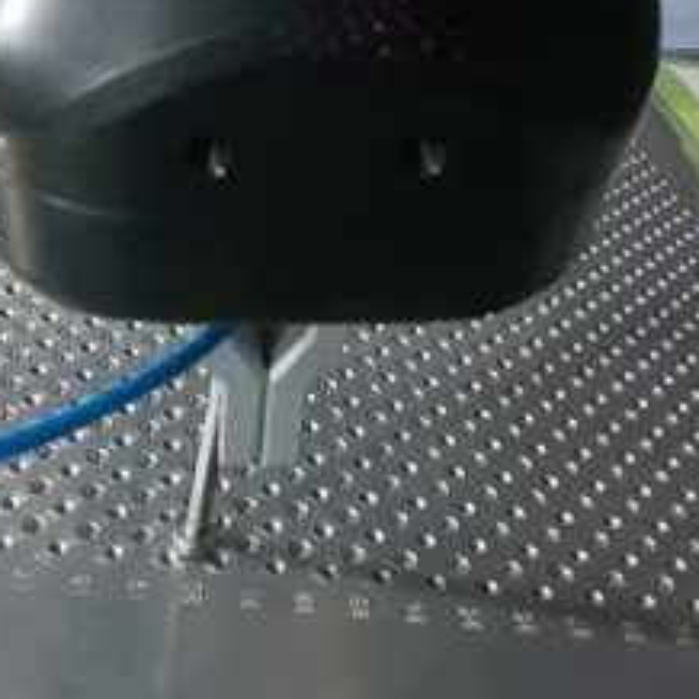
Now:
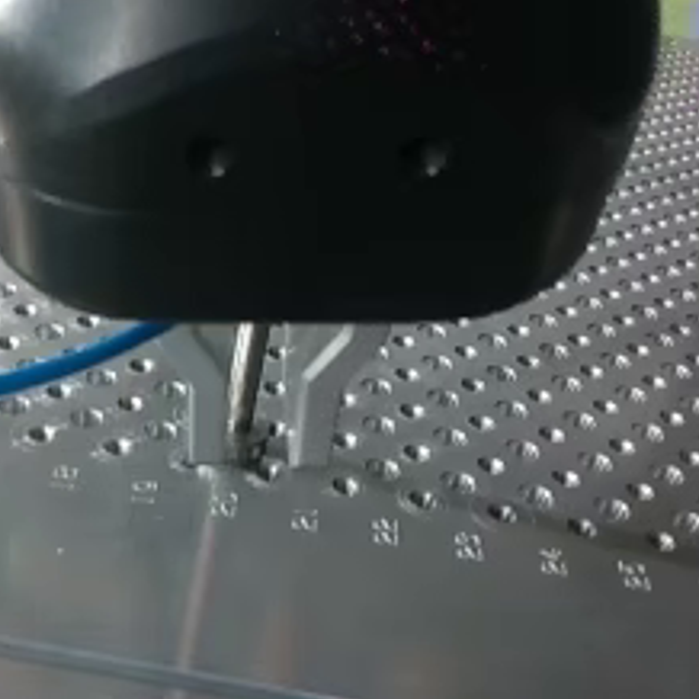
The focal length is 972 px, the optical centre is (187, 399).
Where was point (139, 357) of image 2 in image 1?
[118, 468]
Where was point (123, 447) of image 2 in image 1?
[117, 552]
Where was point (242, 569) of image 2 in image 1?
[211, 647]
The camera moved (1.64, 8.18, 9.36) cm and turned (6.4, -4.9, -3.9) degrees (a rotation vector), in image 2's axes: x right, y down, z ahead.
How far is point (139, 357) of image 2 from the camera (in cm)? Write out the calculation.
Same point in image 1: (118, 468)
Lens distortion: small
Corrected for the turn = (118, 468) rotated by (-6.4, 4.9, 3.9) degrees = (193, 576)
Parallax in y = 576 − 357 = 219 px
Pixels from centre = 576 − 399 = 177 px
Depth = (focal length × move down − pixels from centre × move ahead) ÷ parallax = (972 × 8.18 − 177 × 9.36) ÷ 219 = (7950.96 − 1656.72) ÷ 219 = 6294.24 ÷ 219 = 28.7 cm
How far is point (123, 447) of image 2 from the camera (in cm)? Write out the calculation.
Same point in image 1: (117, 552)
Lens distortion: small
Corrected for the turn = (117, 552) rotated by (-6.4, 4.9, 3.9) degrees = (185, 663)
Parallax in y = 663 − 447 = 216 px
Pixels from centre = 663 − 399 = 264 px
Depth = (focal length × move down − pixels from centre × move ahead) ÷ parallax = (972 × 8.18 − 264 × 9.36) ÷ 216 = (7950.96 − 2471.04) ÷ 216 = 5479.92 ÷ 216 = 25.4 cm
